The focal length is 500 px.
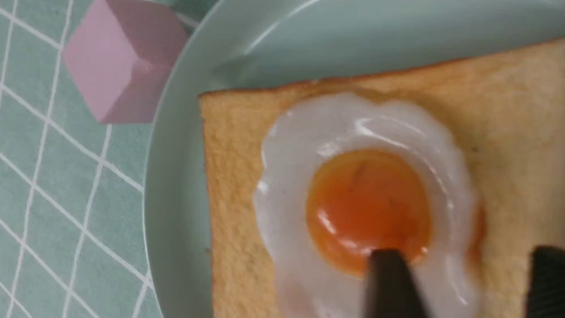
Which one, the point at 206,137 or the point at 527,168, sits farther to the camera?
the point at 206,137

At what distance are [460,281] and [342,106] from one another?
0.193 ft

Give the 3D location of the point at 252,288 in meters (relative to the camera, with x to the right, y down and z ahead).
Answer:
(-0.011, 0.046, 0.176)

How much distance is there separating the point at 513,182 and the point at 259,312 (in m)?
0.094

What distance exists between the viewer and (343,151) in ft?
0.497

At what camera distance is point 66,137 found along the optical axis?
0.865ft

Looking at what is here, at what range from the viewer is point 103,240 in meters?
0.255

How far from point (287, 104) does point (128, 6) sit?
78 mm

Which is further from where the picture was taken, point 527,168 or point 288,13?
point 288,13

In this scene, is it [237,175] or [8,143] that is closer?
[237,175]

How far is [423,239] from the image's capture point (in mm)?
138

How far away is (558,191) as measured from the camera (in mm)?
124

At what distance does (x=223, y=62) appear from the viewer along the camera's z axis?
0.190m

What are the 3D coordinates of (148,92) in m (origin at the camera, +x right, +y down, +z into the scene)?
(-0.052, -0.026, 0.193)

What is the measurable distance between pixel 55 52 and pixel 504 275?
0.237 meters

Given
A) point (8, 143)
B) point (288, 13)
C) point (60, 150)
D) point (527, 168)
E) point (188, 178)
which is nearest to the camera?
point (527, 168)

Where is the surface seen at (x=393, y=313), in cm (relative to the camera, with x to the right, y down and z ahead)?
(2.0, 2.7, 9.0)

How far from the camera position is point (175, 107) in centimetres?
19.8

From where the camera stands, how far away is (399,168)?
0.140 metres

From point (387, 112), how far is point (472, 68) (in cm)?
2.4

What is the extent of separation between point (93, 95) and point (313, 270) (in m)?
0.108

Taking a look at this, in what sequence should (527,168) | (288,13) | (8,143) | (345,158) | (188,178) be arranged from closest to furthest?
(527,168) < (345,158) < (288,13) < (188,178) < (8,143)

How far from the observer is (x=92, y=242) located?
0.854ft
